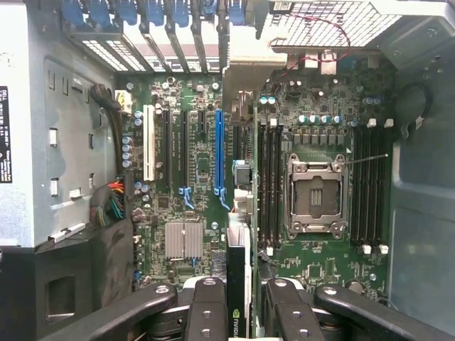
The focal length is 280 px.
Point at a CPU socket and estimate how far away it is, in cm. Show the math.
Location: (313, 206)
Opposite edges: (315, 232), (316, 162)
Apparent size = √((316 - 315)² + (232 - 162)²) = 70 px
Actual size ≈ 8.4 cm
Distance from the camera = focal length × actual size / apparent size = 280 × 8.4 / 70 = 33.6 cm
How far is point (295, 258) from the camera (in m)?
0.34
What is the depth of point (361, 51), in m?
0.30
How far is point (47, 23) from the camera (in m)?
0.20
